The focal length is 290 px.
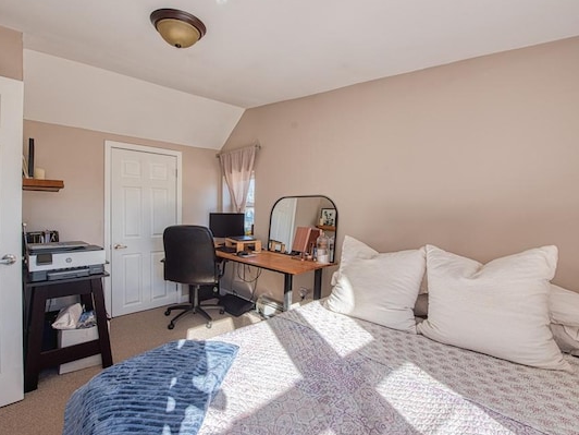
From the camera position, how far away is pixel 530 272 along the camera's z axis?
147 cm

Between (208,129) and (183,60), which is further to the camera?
(208,129)

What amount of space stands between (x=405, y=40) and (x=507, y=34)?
1.86ft

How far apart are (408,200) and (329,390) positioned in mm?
1697

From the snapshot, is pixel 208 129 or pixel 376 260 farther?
pixel 208 129

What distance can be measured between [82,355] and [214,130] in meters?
2.76

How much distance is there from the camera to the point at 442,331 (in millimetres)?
1575

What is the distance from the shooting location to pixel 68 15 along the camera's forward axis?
5.41ft

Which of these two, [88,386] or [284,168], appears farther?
[284,168]

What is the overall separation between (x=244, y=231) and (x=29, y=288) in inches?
85.5

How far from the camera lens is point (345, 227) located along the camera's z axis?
2.79 m

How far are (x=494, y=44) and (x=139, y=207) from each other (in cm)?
352

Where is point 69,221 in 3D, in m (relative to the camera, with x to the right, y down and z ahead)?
(-2.24, 0.04, 2.80)

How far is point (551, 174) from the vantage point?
1894mm

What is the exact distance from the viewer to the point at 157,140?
343cm

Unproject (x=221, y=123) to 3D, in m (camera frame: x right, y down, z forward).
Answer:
(-0.88, -1.20, 3.66)

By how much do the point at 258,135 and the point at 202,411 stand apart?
304cm

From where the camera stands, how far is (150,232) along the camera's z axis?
11.4 feet

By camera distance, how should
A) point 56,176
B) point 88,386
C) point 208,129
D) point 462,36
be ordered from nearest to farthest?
point 88,386 → point 462,36 → point 56,176 → point 208,129

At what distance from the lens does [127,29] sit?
1802 millimetres

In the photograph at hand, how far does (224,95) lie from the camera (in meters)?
3.06

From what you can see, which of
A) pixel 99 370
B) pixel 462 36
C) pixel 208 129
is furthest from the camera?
pixel 208 129

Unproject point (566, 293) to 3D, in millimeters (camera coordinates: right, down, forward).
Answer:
(1396, 385, 1616)
